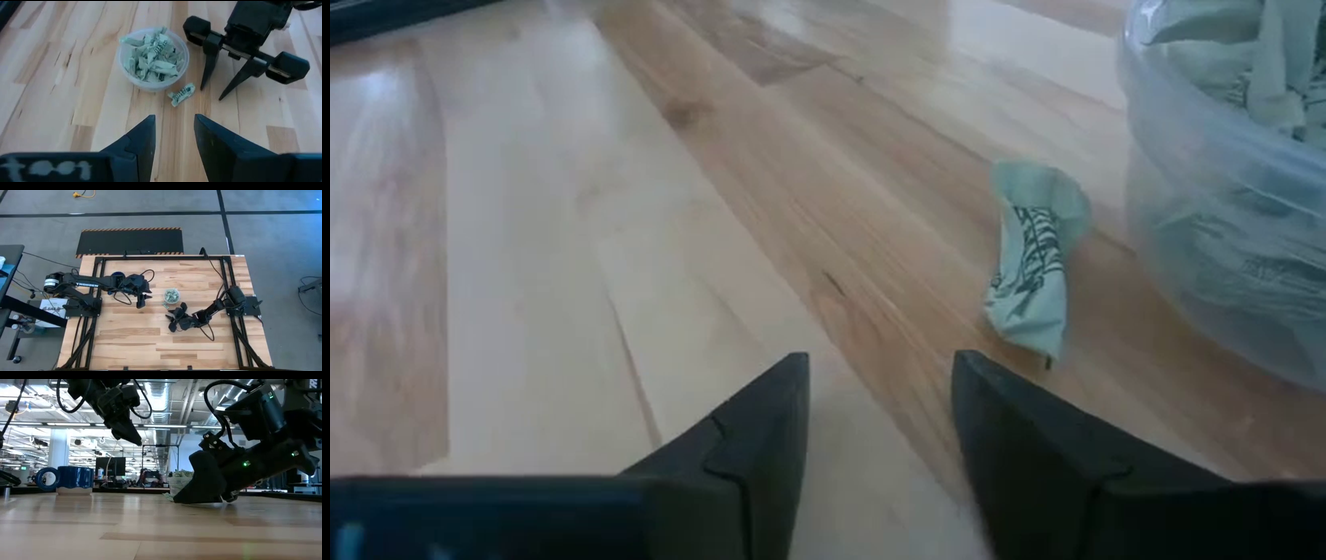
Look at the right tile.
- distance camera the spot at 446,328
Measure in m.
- about 0.122 metres
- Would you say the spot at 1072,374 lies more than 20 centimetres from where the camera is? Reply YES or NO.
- NO
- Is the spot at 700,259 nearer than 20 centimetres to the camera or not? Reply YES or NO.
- YES
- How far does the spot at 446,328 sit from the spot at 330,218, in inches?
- about 3.0 inches
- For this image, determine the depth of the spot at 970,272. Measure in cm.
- about 11.5 centimetres
